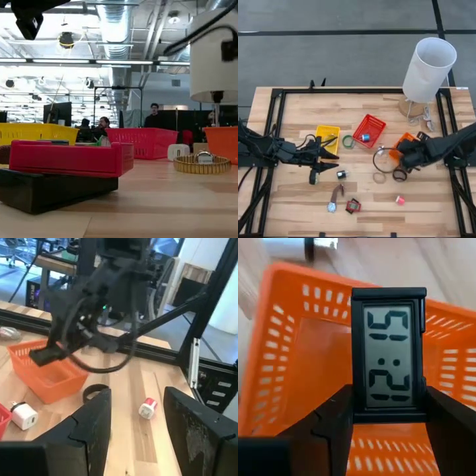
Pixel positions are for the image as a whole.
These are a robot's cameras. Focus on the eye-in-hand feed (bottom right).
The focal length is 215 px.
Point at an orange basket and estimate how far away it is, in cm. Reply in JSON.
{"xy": [289, 370], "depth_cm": 16.0}
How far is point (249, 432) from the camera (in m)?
0.113
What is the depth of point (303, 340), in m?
0.166
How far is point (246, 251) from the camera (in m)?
0.159
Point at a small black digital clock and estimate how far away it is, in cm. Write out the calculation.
Pixel: (387, 353)
Opposite edges: (389, 288), (389, 422)
Span in the image = 422 - 288 = 134 px
Physical span ≈ 6.0 cm
Distance from the camera = focal length · physical span / span in the image = 215 · 6.0 / 134 = 9.6 cm
